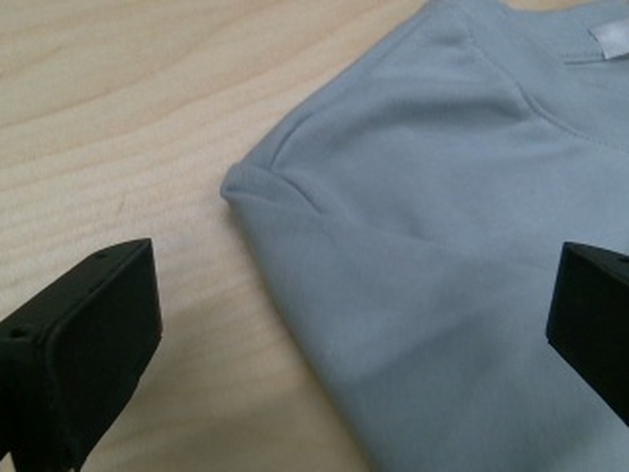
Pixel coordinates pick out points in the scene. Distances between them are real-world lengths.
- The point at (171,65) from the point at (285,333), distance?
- 9.1 centimetres
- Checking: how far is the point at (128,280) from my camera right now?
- 7.8 centimetres
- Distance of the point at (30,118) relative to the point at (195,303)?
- 7.4 centimetres
